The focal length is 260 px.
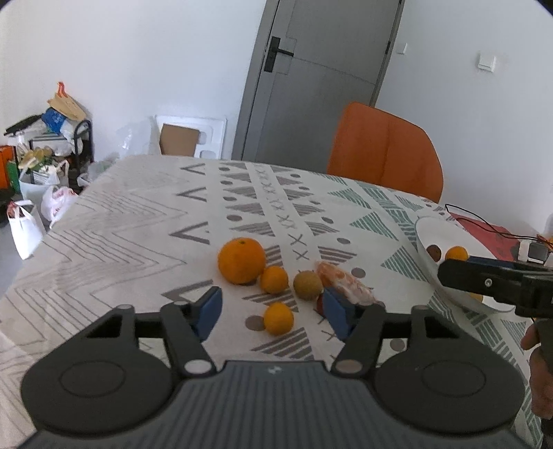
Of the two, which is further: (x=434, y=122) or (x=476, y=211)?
(x=434, y=122)

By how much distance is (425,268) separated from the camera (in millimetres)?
311

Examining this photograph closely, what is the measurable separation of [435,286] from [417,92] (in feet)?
4.519

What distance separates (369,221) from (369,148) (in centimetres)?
45.5

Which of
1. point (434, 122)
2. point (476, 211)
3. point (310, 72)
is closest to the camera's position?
point (476, 211)

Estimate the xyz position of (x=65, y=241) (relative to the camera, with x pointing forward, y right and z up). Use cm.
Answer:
(20.1, -21.8, -1.0)

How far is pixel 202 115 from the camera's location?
145.6 centimetres

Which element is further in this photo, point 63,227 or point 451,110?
point 451,110

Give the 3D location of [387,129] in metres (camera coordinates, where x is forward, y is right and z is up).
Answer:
(0.755, 0.376, 0.340)

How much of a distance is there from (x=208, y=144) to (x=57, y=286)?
1531 millimetres

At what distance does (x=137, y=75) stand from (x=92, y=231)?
1.512 m

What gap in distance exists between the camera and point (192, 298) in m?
0.197

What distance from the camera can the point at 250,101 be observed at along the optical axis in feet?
4.761

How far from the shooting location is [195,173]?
38.2cm

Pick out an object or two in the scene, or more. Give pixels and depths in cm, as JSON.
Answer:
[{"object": "peeled pomelo segment", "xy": [346, 283], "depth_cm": 23.3}, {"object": "small orange", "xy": [278, 318], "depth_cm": 18.6}, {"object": "red mat", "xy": [484, 231], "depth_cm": 54.5}, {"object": "cluttered rack", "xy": [69, 138], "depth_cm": 110.5}, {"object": "plate", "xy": [429, 228], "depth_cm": 35.7}, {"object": "yellow-green fruit", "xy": [308, 285], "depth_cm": 22.0}]

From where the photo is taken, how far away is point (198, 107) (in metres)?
1.418

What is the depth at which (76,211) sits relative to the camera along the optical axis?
9.60 inches

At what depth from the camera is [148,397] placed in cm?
4.4
